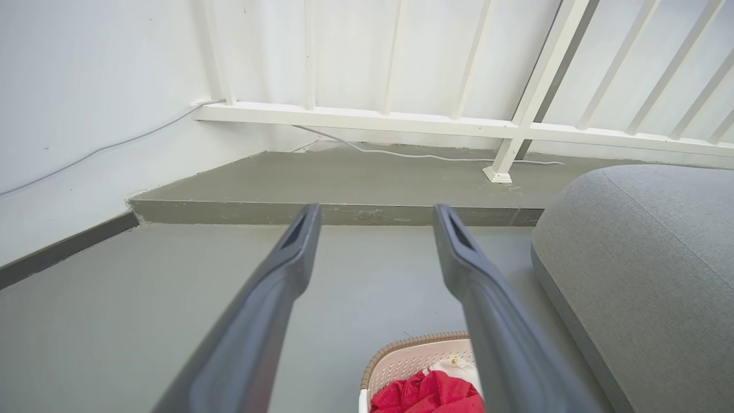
Tell me the distance between the camera and the point at x=490, y=236. Give it in cm.
approx. 77.5 centimeters

So is the white railing at x=402, y=120 further from the camera than 180 centimeters, would you say?
no

is the point at x=459, y=144 behind the point at x=589, y=111 depth-wise
yes

Please estimate how far the point at x=394, y=180 lies from the white railing at x=402, y=120. Give it in cm.
approx. 17.8 centimeters

Of the point at x=63, y=219 and the point at x=602, y=139, which is a longer way from the camera?
the point at x=602, y=139

Which is at less depth: the point at x=394, y=180 or the point at x=281, y=211?
the point at x=281, y=211

Q: distance between the point at x=281, y=211 and the point at x=589, y=111 in cm?
approx. 89.4 centimeters

What's the 3D distance the point at x=602, y=139 to the point at x=490, y=236 in cm?
approx. 45.9 centimeters

